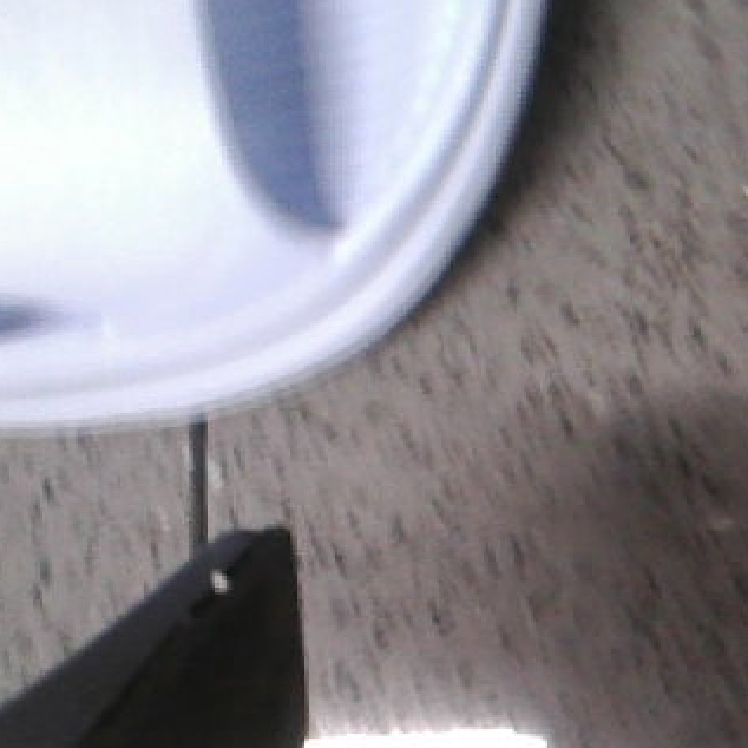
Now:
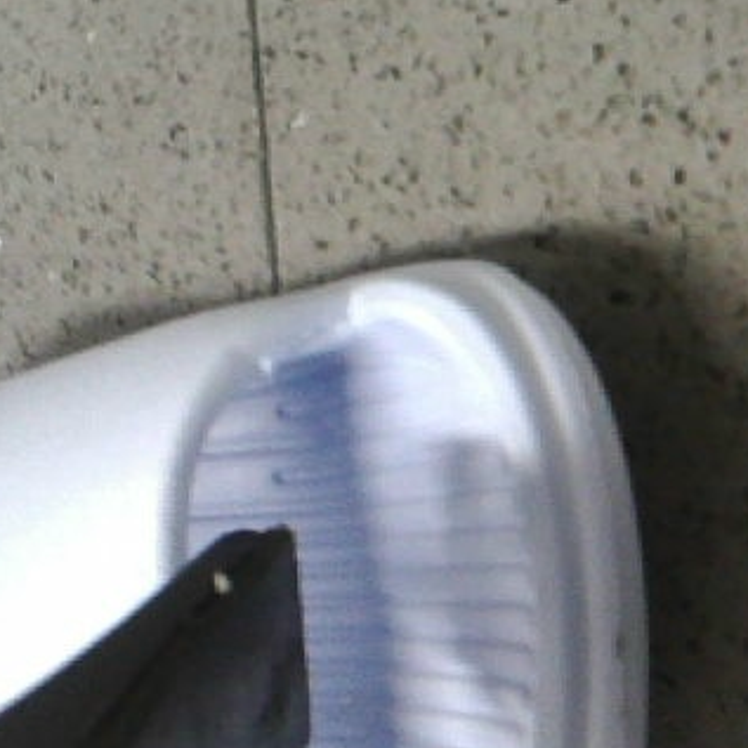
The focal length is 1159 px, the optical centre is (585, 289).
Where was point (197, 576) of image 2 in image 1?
on the gripper
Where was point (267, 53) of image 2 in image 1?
out of view
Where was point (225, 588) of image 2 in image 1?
on the gripper
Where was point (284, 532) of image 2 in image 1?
on the gripper
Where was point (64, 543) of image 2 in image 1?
out of view
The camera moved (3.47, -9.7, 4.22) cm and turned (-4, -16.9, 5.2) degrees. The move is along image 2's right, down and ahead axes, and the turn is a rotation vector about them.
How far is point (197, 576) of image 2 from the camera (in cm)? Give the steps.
Match in image 1: it moves with the camera, so can't triangulate
Depth: about 10.1 cm
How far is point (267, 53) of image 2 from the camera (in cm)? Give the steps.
Match in image 1: out of view, so can't triangulate
Depth: about 18.9 cm
